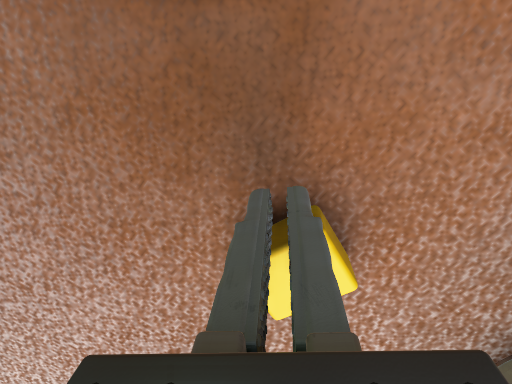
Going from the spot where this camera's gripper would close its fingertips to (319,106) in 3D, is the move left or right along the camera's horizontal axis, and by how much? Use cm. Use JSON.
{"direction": "right", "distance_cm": 2.3}

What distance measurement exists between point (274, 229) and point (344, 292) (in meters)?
0.057

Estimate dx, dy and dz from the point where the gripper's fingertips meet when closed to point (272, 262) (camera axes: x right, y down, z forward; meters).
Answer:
(-0.004, 0.036, 0.005)

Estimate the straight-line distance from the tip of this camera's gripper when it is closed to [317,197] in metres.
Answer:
0.036

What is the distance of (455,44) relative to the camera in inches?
5.97

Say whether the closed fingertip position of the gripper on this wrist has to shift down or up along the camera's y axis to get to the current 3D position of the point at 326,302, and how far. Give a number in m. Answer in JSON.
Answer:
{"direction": "down", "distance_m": 0.026}

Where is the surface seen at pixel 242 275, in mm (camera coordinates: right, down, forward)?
(-4, 28, 97)

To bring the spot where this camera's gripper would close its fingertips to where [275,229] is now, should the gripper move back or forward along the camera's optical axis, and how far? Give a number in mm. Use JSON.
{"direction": "forward", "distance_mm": 24}

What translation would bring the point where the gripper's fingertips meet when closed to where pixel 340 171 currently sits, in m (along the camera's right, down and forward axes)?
(0.039, -0.018, 0.016)

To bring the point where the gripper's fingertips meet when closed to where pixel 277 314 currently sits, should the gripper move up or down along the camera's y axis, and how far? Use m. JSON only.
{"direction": "down", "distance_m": 0.074}

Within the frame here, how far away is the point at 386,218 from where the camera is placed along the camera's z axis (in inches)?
7.65

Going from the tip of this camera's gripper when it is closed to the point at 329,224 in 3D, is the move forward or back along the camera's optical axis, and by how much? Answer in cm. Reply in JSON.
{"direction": "forward", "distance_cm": 2.7}

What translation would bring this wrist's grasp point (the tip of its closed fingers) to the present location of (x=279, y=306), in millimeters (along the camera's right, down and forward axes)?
(1, 68, 18)

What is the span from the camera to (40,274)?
23.8cm

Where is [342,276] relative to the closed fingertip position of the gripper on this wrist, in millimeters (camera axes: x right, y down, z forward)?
(38, 45, 5)

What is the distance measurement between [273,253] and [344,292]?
0.165ft

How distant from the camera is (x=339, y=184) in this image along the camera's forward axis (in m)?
0.187

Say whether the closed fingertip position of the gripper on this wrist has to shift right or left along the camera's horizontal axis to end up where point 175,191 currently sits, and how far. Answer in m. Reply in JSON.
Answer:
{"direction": "left", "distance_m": 0.068}

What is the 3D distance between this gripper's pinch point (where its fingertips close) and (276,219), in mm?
36

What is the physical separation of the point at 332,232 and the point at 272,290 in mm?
53
